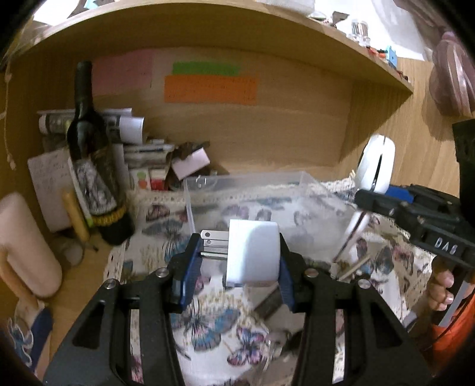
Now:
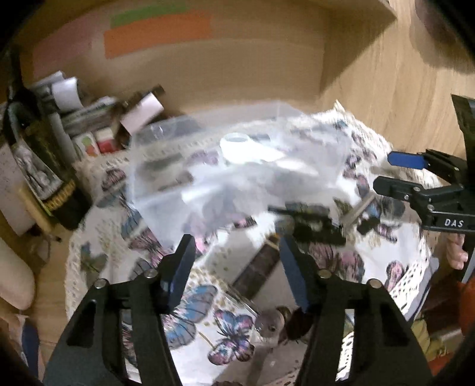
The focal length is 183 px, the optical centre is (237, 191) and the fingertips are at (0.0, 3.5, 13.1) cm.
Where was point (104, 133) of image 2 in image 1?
[158, 173]
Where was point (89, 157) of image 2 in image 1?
[140, 189]
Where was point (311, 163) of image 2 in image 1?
[322, 227]
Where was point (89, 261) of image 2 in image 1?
[131, 275]
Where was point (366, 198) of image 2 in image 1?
[362, 258]
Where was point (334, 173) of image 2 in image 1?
[339, 237]
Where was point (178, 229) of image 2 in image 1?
[213, 265]
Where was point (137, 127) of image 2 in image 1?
[184, 174]
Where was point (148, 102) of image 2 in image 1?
[198, 154]
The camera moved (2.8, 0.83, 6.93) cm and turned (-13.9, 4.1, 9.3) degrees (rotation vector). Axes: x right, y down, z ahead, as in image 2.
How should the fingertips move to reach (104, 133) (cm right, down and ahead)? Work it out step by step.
Match in image 1: (158, 173)
Lens distortion: too large to triangulate
Depth ≈ 21.0 cm
Right of the camera ≈ -19.9 cm
Down from the camera ≈ -8.7 cm
Offset = (right, down, depth) - fingertips = (-19.9, -8.7, 21.0) - (0.0, 3.5, 13.1) = (-19.9, -12.2, 7.9) cm
Between the fingers? no
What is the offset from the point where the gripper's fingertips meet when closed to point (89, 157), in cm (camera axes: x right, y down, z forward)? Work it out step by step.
Match in image 1: (140, 189)
Lens distortion: too large to triangulate
Depth ≈ 20.9 cm
Right of the camera ≈ -22.8 cm
Down from the camera ≈ -5.3 cm
Offset = (right, down, depth) - fingertips = (-22.8, -5.3, 20.9) - (0.0, 3.5, 13.1) = (-22.8, -8.8, 7.8) cm
Between the fingers? no
